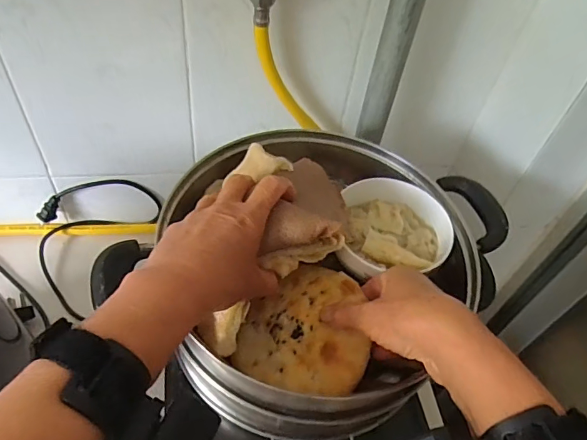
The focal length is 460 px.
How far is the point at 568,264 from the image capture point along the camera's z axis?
2.216 ft

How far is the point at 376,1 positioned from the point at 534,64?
20.1cm

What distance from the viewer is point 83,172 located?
2.101ft

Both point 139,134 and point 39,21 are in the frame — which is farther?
point 139,134

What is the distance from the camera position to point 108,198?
695mm

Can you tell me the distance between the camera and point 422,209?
46.6cm

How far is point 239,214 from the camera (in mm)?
328

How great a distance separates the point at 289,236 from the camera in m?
0.344

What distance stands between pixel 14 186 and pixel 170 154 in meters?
0.246

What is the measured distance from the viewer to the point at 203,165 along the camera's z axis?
1.456 ft

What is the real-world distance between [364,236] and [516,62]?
31.9 centimetres

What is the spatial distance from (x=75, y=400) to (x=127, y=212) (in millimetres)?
553

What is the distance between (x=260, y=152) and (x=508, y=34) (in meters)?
0.379

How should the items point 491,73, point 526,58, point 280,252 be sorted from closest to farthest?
point 280,252, point 526,58, point 491,73

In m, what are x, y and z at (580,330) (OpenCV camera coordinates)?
(0.394, 0.153, 0.653)

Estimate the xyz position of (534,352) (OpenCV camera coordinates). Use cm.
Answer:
(36.6, 20.2, 72.0)

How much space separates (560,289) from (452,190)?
332 millimetres

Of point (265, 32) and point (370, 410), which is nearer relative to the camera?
point (370, 410)

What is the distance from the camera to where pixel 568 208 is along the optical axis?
2.087ft

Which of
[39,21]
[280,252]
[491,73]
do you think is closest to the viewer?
[280,252]

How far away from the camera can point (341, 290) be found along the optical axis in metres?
0.391

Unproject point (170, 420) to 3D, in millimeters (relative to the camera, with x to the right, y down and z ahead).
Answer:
(-64, 104, 235)

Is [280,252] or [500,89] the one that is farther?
[500,89]
